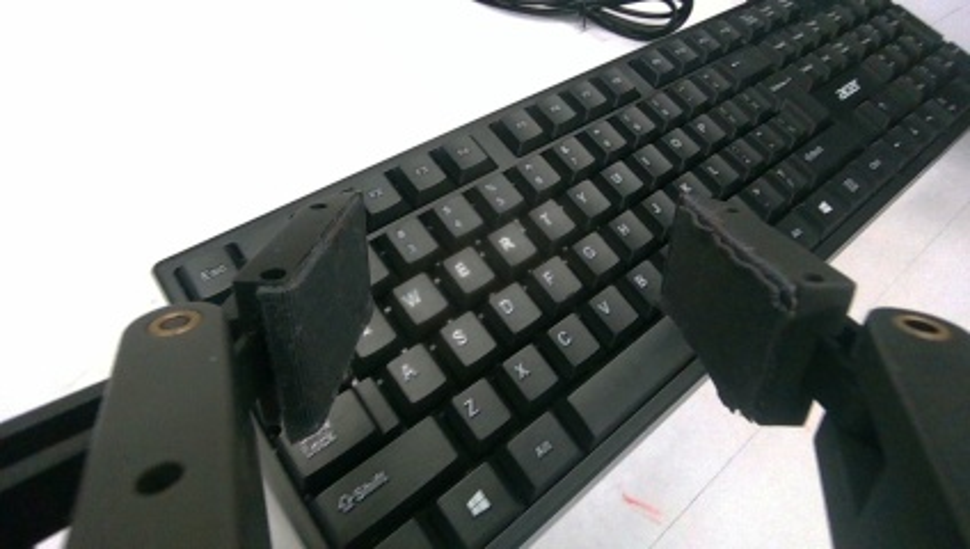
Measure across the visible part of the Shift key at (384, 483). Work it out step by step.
Actual size ≈ 1.8 cm
Edges: (367, 459), (407, 515)
Size in the image = √((407 - 367)² + (515 - 459)²) = 69 px
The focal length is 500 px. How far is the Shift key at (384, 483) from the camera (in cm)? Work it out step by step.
Depth = focal length × actual size / size in the image = 500 × 1.8 / 69 = 13.0 cm
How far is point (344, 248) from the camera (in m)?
0.10
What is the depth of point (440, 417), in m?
0.14
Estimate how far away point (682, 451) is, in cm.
16.5
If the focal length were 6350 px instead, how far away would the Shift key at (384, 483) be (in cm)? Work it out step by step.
Depth = focal length × actual size / size in the image = 6350 × 1.8 / 69 = 165.7 cm
